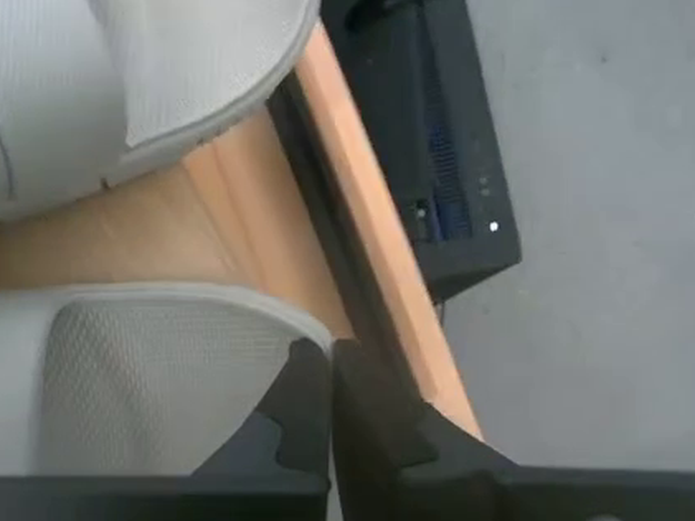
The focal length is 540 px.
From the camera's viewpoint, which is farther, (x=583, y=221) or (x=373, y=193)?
(x=583, y=221)

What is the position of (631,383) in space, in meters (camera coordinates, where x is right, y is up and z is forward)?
(0.541, -0.238, 1.099)

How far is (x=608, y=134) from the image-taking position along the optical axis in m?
1.118

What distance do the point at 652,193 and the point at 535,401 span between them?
464 millimetres

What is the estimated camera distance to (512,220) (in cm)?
65.7

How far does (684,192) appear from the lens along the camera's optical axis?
1120 millimetres

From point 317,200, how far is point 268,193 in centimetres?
2.7

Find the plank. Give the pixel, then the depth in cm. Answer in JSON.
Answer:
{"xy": [235, 198], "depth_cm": 27.9}

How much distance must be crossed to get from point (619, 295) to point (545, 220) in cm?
20.3

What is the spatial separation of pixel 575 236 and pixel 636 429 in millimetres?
389

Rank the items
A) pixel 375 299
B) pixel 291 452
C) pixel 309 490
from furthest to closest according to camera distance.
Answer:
pixel 375 299 → pixel 291 452 → pixel 309 490

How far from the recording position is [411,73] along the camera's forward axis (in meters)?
0.651

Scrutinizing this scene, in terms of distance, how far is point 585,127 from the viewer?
3.665 ft

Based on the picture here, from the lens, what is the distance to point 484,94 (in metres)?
0.667

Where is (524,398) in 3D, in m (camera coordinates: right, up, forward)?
(0.339, -0.269, 1.087)

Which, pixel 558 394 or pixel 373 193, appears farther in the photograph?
pixel 558 394

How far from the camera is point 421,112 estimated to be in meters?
0.651

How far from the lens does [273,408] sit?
0.073 meters
